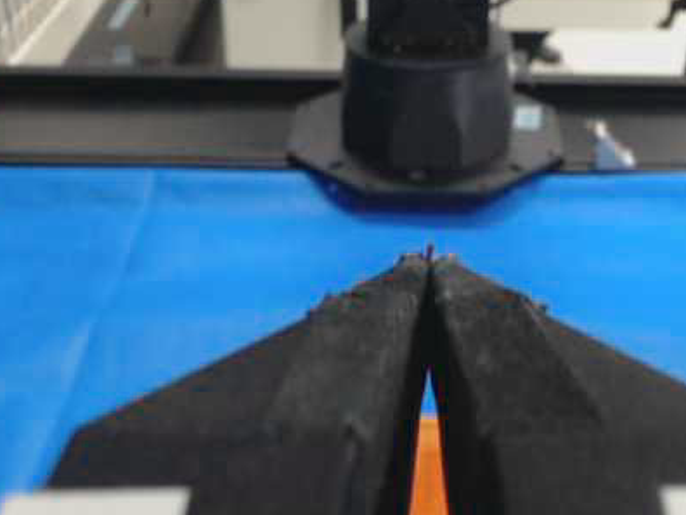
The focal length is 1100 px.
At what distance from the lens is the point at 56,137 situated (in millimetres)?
840

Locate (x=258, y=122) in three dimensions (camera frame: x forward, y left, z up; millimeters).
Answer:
(859, 65, 105)

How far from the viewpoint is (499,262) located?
680 millimetres

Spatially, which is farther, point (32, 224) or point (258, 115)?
point (258, 115)

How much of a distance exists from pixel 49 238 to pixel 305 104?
0.235 meters

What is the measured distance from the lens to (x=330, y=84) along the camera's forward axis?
0.886m

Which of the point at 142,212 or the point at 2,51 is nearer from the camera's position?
the point at 142,212

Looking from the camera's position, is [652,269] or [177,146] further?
[177,146]

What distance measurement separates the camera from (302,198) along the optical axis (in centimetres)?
75.4

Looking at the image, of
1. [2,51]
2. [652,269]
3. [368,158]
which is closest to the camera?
[652,269]

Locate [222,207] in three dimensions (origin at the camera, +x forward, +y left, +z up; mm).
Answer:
(746, 81, 34)

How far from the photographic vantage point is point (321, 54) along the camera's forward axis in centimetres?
147.4

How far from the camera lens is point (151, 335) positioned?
62.9cm

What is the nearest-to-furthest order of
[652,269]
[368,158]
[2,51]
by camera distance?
[652,269]
[368,158]
[2,51]

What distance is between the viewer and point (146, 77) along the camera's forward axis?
0.895m

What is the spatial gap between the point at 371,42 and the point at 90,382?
0.972 feet

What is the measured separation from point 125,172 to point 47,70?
6.82 inches

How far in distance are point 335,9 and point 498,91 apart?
29.18 inches

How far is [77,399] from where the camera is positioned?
1.918 feet

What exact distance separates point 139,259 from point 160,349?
0.096 meters

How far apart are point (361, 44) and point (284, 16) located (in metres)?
0.729

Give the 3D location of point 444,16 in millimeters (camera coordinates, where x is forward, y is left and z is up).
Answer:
(710, -65, 156)

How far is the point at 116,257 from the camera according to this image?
27.49 inches
